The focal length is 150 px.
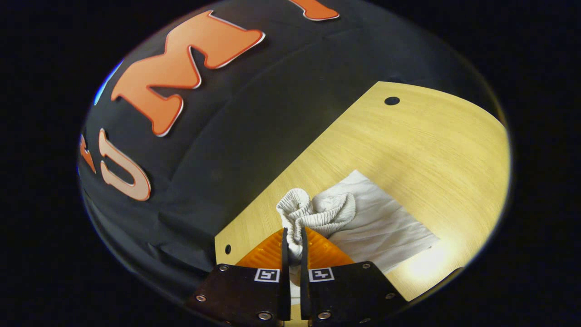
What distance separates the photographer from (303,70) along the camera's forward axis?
1.042 feet

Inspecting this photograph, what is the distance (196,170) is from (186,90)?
0.274m

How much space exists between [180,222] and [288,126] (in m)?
0.621

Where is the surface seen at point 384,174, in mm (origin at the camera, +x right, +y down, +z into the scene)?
(187, 16, 250)

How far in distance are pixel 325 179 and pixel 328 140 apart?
16.7 centimetres

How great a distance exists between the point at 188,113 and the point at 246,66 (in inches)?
7.74

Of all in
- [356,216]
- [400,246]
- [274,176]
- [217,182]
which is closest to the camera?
[400,246]

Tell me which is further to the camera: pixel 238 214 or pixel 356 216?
pixel 238 214

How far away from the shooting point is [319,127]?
473 millimetres

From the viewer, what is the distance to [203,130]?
32.3 centimetres

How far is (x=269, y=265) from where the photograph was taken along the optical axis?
0.071 m

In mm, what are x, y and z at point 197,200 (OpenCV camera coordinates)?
(-346, 139, 437)

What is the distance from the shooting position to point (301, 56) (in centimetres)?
28.5

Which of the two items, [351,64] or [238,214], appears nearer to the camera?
[351,64]

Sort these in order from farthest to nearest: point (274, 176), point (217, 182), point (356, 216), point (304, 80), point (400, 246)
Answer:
1. point (274, 176)
2. point (217, 182)
3. point (304, 80)
4. point (356, 216)
5. point (400, 246)

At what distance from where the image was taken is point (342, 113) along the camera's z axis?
48.1 centimetres

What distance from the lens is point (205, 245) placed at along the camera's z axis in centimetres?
50.1

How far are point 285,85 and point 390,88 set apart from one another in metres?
0.408

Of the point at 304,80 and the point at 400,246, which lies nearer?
the point at 400,246

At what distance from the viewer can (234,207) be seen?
20.62 inches

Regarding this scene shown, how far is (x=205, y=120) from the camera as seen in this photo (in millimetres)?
308

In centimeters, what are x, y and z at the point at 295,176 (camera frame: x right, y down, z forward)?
(1.1, 3.4, 44.5)

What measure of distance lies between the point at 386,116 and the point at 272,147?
36.6 centimetres
